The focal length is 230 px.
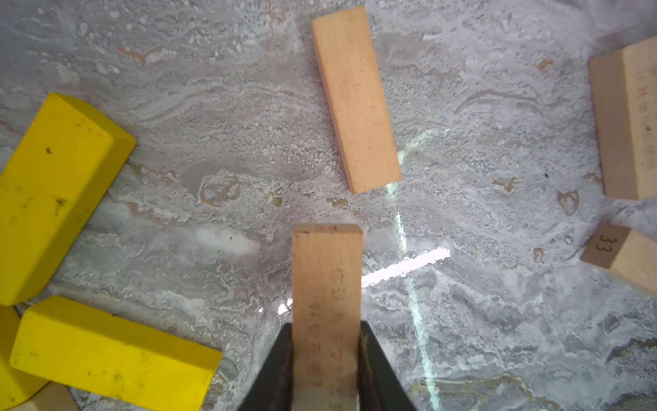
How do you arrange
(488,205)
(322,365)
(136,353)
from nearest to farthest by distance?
(322,365)
(136,353)
(488,205)

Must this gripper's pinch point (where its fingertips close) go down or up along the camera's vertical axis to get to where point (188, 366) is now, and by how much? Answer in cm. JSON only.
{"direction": "down", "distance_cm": 2.7}

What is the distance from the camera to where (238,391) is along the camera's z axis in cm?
13.5

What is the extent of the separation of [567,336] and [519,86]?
15.1 centimetres

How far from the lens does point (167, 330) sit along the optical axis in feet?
0.42

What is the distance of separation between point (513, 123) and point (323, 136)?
106mm

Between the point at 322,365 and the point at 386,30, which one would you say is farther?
the point at 386,30

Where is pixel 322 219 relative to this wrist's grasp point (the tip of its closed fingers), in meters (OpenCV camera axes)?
(-0.002, -0.041, 0.031)

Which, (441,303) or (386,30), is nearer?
(386,30)

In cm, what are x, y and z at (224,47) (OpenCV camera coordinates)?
(-4.9, -7.0, 11.1)

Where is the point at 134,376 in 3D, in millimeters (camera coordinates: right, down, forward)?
(-95, 81, 114)

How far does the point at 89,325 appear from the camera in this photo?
11.2cm

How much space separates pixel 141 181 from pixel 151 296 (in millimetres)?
58

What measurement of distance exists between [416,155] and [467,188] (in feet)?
0.12

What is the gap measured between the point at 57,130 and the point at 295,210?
0.346 feet

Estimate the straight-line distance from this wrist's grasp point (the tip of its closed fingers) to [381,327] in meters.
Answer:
0.06

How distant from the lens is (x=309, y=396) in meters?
0.09

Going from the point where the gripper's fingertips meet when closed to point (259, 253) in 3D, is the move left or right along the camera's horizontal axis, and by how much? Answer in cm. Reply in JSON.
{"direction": "left", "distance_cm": 3.6}

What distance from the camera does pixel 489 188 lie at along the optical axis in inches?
5.17

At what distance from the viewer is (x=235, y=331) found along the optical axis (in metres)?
0.13

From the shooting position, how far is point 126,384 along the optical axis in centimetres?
11.4

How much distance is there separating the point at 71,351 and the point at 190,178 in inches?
3.72

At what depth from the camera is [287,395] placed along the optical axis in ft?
0.24

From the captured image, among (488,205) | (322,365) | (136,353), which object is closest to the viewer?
(322,365)

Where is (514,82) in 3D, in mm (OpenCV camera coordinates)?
(102, -61, 124)

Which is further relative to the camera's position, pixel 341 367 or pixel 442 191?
pixel 442 191

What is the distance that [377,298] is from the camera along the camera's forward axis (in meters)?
0.13
